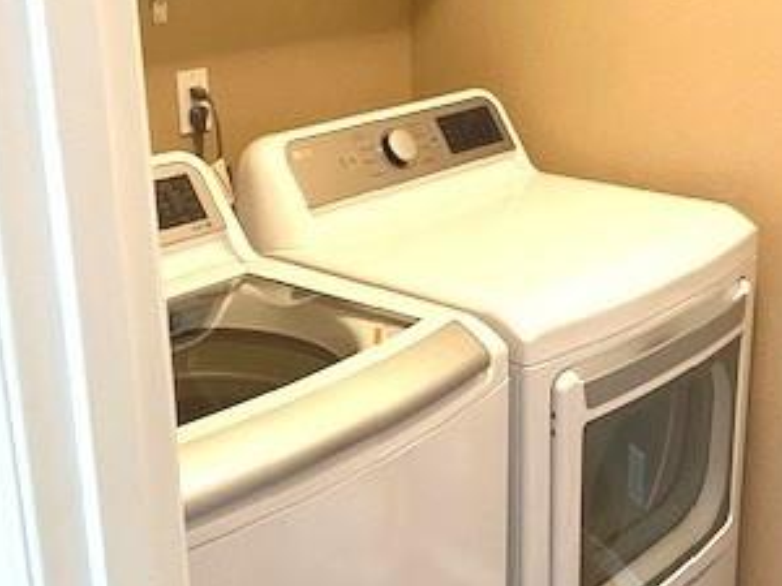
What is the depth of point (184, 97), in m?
2.197
